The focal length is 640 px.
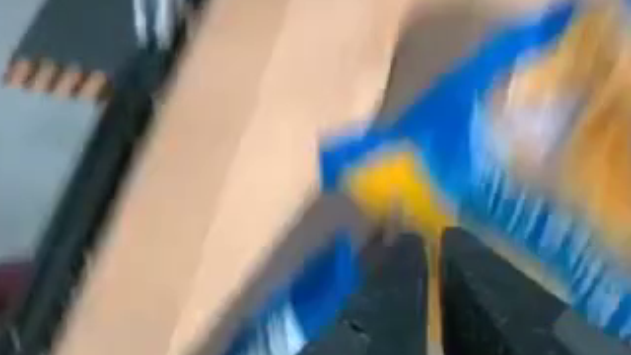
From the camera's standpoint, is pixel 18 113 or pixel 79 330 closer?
pixel 79 330

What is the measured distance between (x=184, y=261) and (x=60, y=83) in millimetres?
1232

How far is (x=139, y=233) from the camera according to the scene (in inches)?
11.42

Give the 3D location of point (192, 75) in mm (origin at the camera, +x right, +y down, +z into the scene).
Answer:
(-61, -51, 325)

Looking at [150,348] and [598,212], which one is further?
[150,348]

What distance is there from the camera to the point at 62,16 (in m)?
1.48

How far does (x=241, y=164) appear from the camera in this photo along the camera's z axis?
29.6 cm

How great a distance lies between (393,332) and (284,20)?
27.9 cm

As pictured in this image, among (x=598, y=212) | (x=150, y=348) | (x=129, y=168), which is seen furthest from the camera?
(x=129, y=168)

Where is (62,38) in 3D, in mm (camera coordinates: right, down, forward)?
(-557, -308, 1449)

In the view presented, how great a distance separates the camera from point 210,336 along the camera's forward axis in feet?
0.85

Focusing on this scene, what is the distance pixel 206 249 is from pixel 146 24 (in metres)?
0.13

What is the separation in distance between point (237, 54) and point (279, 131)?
5.3 cm

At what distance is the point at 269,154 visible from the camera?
296mm

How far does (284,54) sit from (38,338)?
16.8cm

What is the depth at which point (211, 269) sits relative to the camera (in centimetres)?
27.5

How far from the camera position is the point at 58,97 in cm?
137.6

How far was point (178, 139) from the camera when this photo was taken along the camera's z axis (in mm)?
309

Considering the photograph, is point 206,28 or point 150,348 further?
point 206,28

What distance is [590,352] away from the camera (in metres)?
0.06

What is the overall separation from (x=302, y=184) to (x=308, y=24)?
3.58 inches

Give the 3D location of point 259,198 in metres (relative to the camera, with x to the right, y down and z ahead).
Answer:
(-0.024, 0.009, 0.286)

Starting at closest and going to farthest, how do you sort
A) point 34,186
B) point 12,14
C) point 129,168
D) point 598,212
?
point 598,212
point 129,168
point 34,186
point 12,14
